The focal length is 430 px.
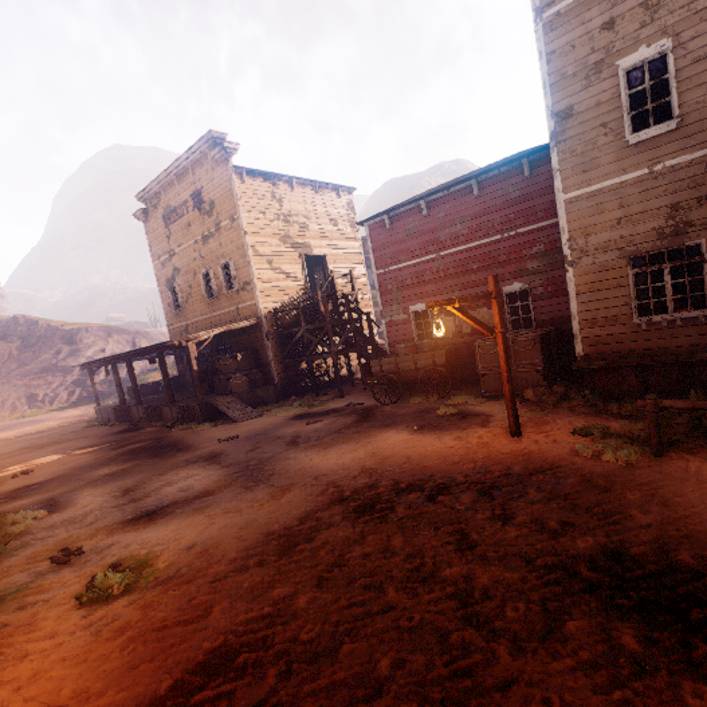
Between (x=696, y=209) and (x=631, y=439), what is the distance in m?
5.01

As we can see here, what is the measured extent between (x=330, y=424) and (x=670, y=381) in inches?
362

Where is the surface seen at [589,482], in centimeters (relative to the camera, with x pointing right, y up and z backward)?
(349, -190, -601)

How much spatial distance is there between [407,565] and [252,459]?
7.11 metres

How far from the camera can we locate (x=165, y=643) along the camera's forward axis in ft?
14.4

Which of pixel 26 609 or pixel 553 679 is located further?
pixel 26 609

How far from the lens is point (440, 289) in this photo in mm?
16165

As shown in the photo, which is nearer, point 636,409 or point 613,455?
point 613,455

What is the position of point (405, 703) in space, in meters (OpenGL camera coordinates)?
(0.40, -2.62, -3.06)

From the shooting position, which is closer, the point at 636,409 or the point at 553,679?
the point at 553,679

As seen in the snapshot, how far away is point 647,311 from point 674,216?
6.69 ft

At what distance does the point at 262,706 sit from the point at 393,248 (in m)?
15.9

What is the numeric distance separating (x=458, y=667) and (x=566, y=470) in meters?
4.28

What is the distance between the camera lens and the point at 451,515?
584 cm

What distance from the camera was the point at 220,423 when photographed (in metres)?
18.1

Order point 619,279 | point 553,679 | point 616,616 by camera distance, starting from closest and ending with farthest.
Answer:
point 553,679 < point 616,616 < point 619,279

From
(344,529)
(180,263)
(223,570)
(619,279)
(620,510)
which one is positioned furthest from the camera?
(180,263)

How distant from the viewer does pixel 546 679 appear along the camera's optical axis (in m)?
2.99

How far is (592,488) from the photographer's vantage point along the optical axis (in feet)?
19.0

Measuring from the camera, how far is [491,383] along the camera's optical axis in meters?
13.0

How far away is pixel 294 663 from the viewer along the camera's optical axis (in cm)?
371

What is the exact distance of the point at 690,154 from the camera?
8.36m

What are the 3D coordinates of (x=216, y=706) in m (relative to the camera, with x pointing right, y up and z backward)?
(-1.10, -2.87, -3.43)
